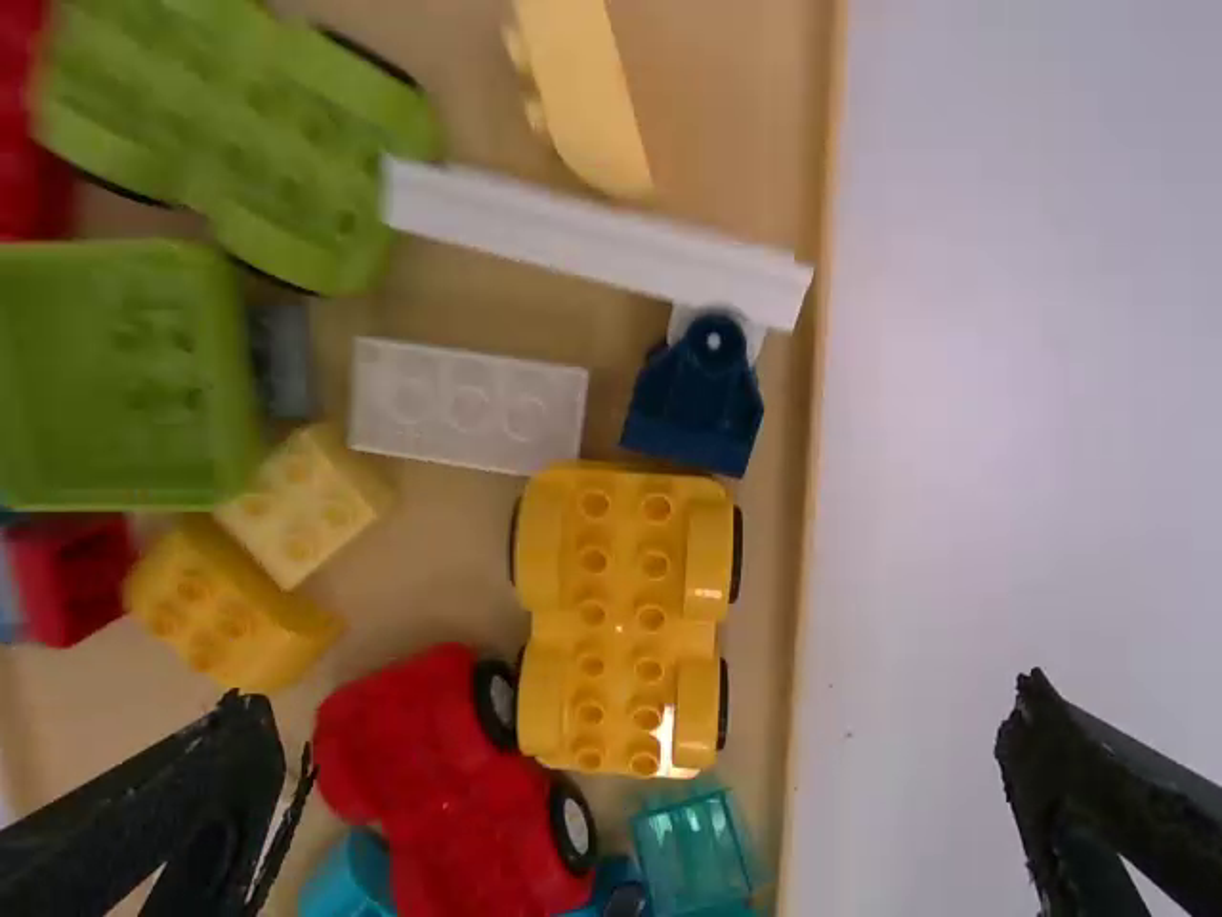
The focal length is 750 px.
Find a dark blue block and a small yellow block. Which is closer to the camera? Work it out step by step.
Dark blue block: pixel (697, 405), depth ≈ 18.4 cm
Small yellow block: pixel (316, 495), depth ≈ 21.3 cm
Comparison: 18.4 < 21.3
Answer: dark blue block
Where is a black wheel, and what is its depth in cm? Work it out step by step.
Location: (493, 677)
Opposite edges: (495, 660), (495, 746)
Apparent size = 746 − 660 = 86 px
Physical size ≈ 2.6 cm
Depth = focal length × physical size / apparent size = 750 × 2.6 / 86 = 22.7 cm
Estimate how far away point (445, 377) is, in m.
0.211
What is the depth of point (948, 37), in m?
0.191
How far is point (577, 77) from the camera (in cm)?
17.6
